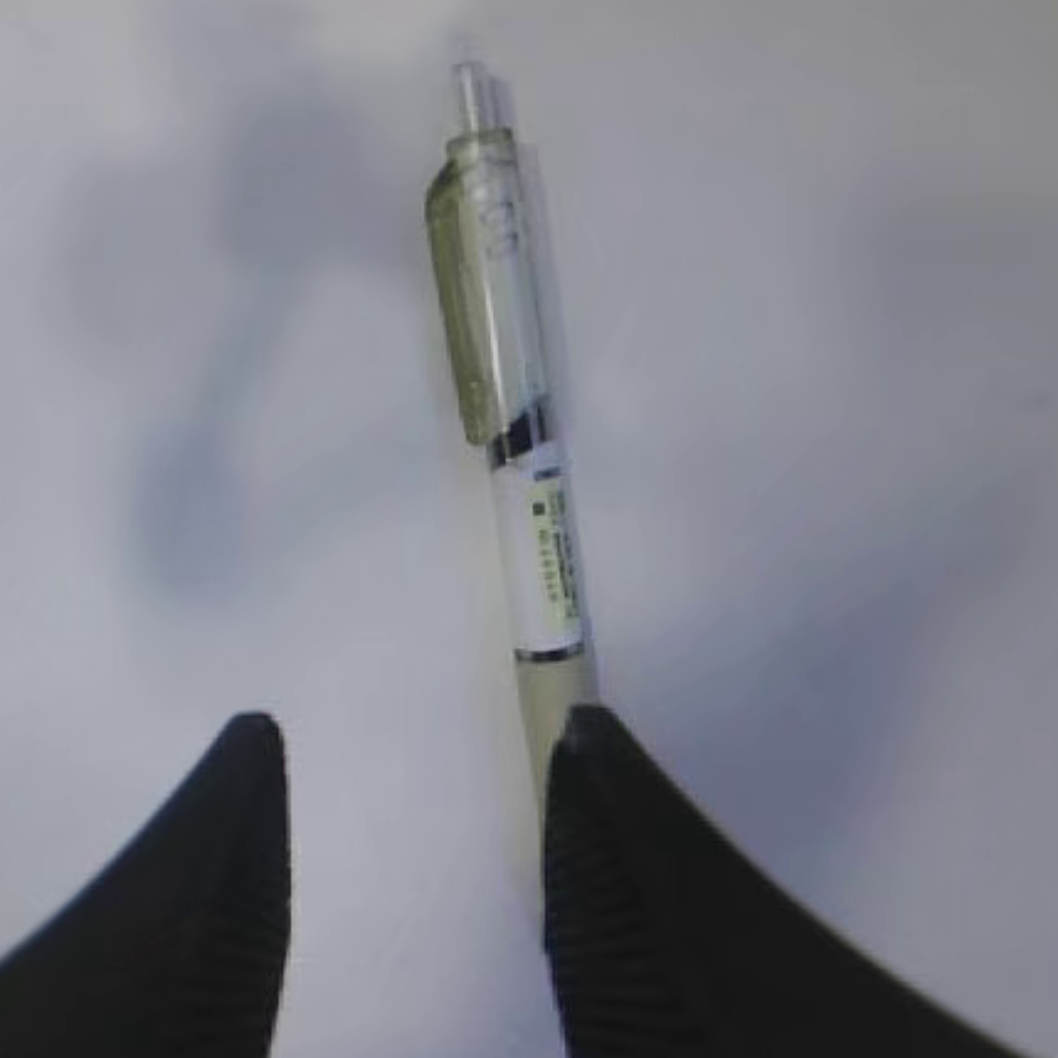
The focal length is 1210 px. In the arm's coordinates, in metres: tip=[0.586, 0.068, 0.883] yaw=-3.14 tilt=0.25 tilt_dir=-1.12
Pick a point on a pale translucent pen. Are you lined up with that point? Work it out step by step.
Pale translucent pen: pixel (477, 218)
Where the gripper would land: (458, 535)
Gap right in the picture ≈ 0.002 m
Gap up in the picture ≈ 0.053 m
Picture right, in the arm's axes = (cos(yaw), sin(yaw)) = (cos(-3.14), sin(-3.14)) = (-1.000, -0.002)
Picture up, in the arm's axes = (-sin(yaw), cos(yaw)) = (0.002, -1.000)
Move = gap right × picture right + gap up × picture up = 0.002 × (-1.000, -0.002) + 0.053 × (0.002, -1.000) = (-0.002, -0.053) m
Target = tip + move = (0.586, 0.068) + (-0.002, -0.053) = (0.584, 0.015) m
Length of the move = √((-0.002)² + (-0.053)²) = 0.053 m
Lined up (within 0.02 m)? 0.053 ≥ 0.02, so no
